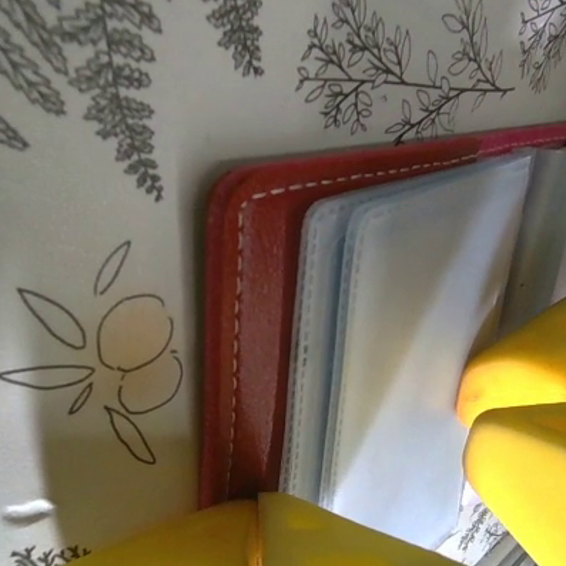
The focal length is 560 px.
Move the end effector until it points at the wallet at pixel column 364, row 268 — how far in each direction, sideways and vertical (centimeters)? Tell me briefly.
Move 1.6 centimetres to the right and 4.2 centimetres up.
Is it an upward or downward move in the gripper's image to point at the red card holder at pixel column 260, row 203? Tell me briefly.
Up, toward the red card holder at pixel column 260, row 203.
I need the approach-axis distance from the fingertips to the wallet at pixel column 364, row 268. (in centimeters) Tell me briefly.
Close to 1.0 centimetres.
